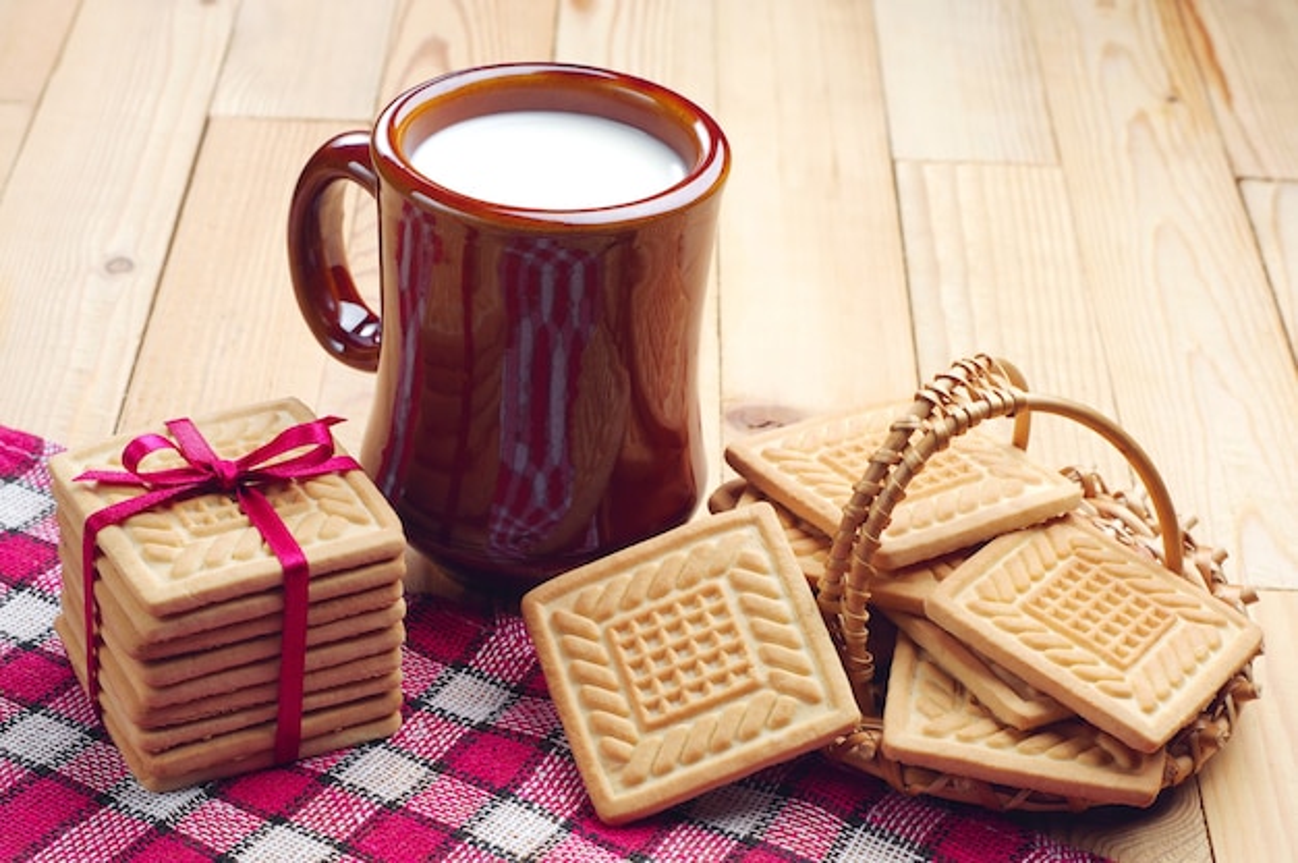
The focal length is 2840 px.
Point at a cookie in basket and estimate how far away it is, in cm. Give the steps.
Position in the image: (929, 503)
Opposite edges: (726, 457), (1070, 507)
Size in pixels = √((1070 − 726)² + (507 − 457)²) = 348 px
Real size ≈ 7.7 cm
Distance from the camera = focal length × real size / size in pixels = 2840 × 7.7 / 348 = 62.8 cm
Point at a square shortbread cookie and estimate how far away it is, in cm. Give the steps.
Position in the image: (689, 662)
Opposite edges: (560, 708), (817, 613)
Size in pixels = √((817 − 560)² + (708 − 613)²) = 274 px
Real size ≈ 5.8 cm
Distance from the camera = focal length × real size / size in pixels = 2840 × 5.8 / 274 = 60.1 cm
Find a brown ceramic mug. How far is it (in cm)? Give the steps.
Position in the image: (525, 310)
Opposite edges: (517, 65), (533, 583)
Size in pixels = √((533 − 517)² + (583 − 65)²) = 518 px
Real size ≈ 11.2 cm
Distance from the camera = focal length × real size / size in pixels = 2840 × 11.2 / 518 = 61.4 cm
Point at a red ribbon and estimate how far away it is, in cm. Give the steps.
Position in the image: (260, 513)
Opposite edges: (189, 422), (289, 758)
Size in pixels = √((289 − 189)² + (758 − 422)²) = 351 px
Real size ≈ 7.2 cm
Distance from the camera = focal length × real size / size in pixels = 2840 × 7.2 / 351 = 58.3 cm
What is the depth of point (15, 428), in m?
0.71
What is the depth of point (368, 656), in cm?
59.6
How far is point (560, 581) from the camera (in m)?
0.62
